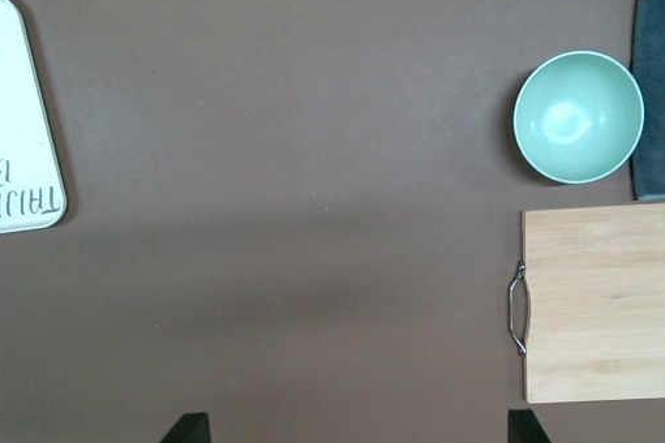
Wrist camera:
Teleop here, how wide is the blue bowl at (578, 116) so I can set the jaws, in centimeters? 13.0 centimeters
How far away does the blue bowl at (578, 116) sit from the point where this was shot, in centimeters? 55.4 centimeters
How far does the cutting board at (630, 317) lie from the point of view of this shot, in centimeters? 58.8 centimeters
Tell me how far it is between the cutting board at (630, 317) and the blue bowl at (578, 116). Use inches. 9.5 inches
